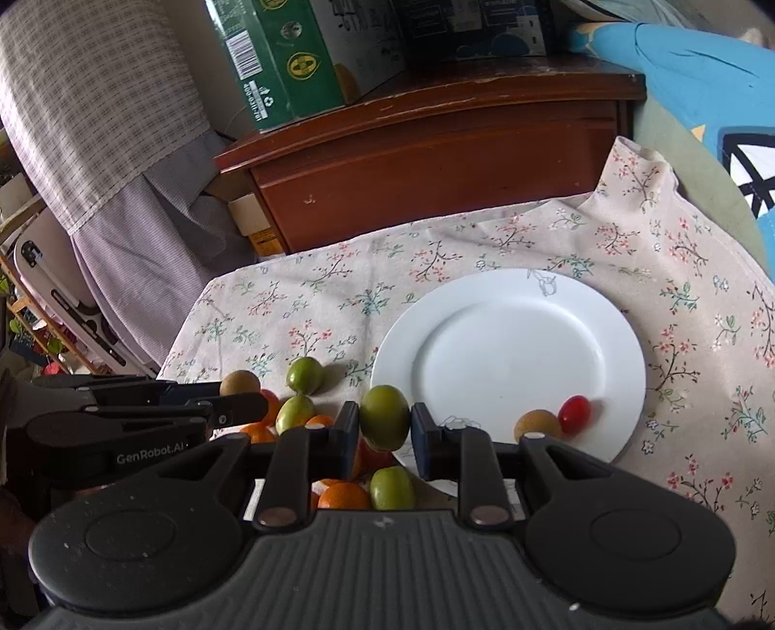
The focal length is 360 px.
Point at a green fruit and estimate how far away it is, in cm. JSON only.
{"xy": [384, 415], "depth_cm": 13.9}
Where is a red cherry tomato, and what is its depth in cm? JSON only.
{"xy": [575, 412], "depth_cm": 19.8}
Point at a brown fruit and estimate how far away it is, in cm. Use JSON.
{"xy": [239, 382], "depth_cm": 20.9}
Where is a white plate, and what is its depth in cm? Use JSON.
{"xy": [509, 358], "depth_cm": 26.0}
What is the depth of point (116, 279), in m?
0.553
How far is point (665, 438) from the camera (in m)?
0.172
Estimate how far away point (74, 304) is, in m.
0.610
